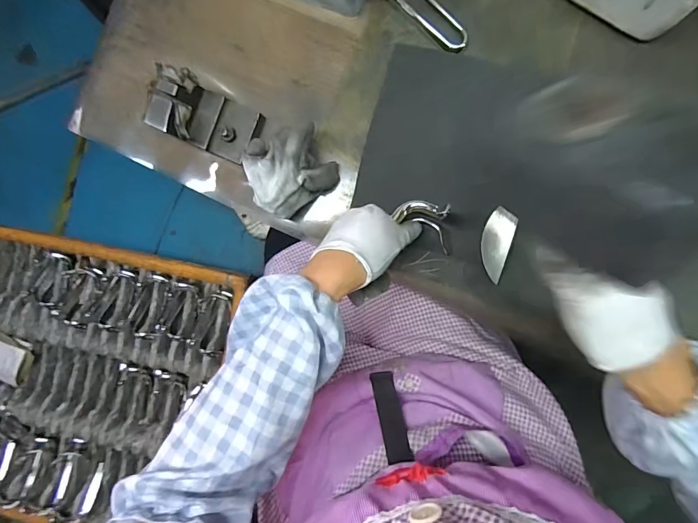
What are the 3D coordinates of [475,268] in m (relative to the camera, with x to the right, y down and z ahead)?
(0.137, 0.007, 0.429)

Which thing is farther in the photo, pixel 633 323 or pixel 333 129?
pixel 333 129

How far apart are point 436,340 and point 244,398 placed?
0.846ft

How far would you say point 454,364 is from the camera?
44.3 centimetres

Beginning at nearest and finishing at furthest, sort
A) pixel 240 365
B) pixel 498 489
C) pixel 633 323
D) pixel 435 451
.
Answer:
pixel 633 323 → pixel 498 489 → pixel 240 365 → pixel 435 451

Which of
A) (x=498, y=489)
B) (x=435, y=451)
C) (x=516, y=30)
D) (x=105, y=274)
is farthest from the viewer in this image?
(x=105, y=274)

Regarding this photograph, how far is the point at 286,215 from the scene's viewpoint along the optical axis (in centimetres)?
42.4

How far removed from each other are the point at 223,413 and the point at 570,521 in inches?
9.68

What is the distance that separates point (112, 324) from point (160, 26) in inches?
21.51

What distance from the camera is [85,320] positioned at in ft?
2.471

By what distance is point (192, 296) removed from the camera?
761 mm

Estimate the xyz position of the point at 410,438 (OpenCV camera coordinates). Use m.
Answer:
(0.059, 0.170, 0.381)

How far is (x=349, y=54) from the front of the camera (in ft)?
1.468

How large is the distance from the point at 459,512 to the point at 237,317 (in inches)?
9.16

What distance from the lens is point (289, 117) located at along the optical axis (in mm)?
448

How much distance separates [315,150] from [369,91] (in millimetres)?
90

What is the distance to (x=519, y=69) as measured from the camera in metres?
0.413

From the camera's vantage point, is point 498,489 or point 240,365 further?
point 240,365

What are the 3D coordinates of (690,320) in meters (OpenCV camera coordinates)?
(0.350, 0.061, 0.406)

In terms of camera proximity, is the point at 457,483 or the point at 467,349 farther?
the point at 467,349

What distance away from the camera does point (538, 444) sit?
0.419 metres

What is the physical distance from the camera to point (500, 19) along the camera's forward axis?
415mm

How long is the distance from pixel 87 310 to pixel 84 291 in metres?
0.050
